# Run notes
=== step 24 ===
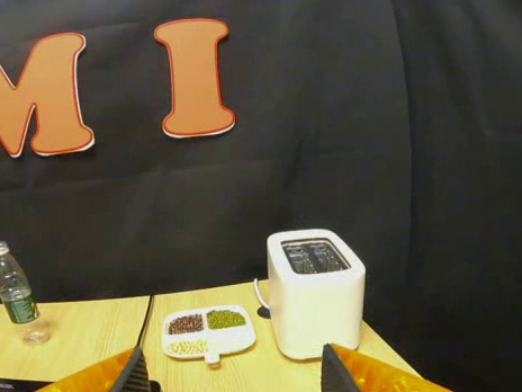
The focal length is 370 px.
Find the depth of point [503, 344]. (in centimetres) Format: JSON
{"result_cm": 68.3}
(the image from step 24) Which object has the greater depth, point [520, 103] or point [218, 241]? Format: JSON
{"result": "point [218, 241]"}
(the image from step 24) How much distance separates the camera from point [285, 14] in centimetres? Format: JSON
{"result_cm": 80.7}
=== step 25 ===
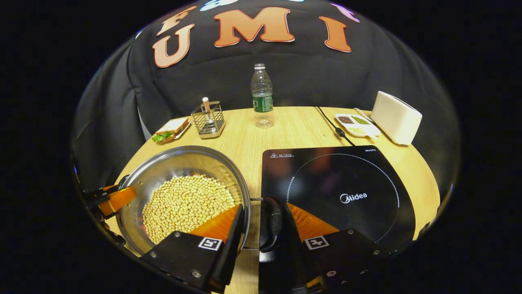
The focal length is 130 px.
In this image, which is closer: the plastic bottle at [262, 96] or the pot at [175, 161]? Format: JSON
{"result": "pot"}
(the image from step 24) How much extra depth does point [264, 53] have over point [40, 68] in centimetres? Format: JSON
{"result_cm": 15.3}
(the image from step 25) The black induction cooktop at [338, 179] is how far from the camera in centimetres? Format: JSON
{"result_cm": 18.9}
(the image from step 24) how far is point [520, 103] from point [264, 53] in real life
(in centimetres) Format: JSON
{"result_cm": 62.4}
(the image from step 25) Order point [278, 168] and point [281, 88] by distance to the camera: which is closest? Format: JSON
{"result": "point [278, 168]"}
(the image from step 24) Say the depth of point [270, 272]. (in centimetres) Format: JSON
{"result_cm": 60.6}
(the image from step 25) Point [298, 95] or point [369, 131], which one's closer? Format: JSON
{"result": "point [369, 131]"}
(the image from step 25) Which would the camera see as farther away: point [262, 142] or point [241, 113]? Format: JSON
{"result": "point [241, 113]"}
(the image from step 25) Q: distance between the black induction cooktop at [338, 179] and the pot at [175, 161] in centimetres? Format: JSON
{"result_cm": 33.1}
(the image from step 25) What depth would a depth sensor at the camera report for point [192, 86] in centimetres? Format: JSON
{"result_cm": 55.2}
